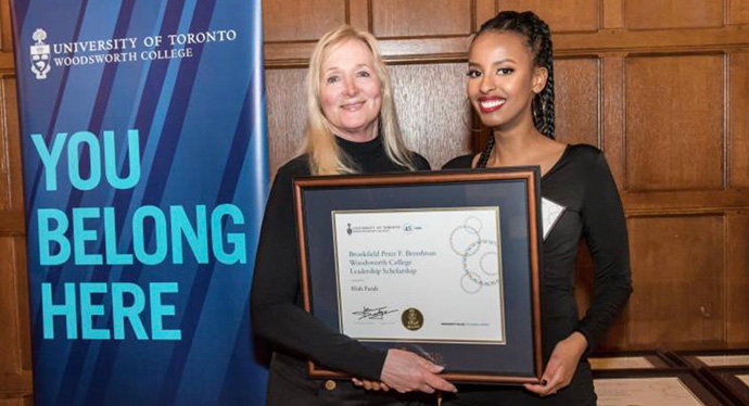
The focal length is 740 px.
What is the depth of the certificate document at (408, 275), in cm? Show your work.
Endpoints: (336, 275), (502, 275)
True size ~ 29.1 cm
Size in the image = 502 - 336 = 166 px
Depth = focal length * true size / size in the image = 740 * 29.1 / 166 = 129.7 cm
